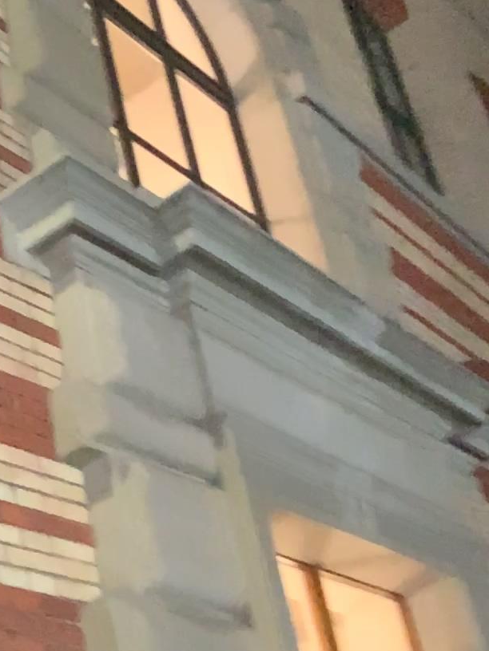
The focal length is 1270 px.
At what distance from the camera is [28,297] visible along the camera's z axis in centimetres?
448

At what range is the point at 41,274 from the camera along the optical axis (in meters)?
4.58

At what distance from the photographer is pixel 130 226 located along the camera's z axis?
4.86 metres

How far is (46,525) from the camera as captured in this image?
3.97 metres

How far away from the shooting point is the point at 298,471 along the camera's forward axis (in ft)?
16.0

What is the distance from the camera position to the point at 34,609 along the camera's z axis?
3750 mm

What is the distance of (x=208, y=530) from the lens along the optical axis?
14.4 ft
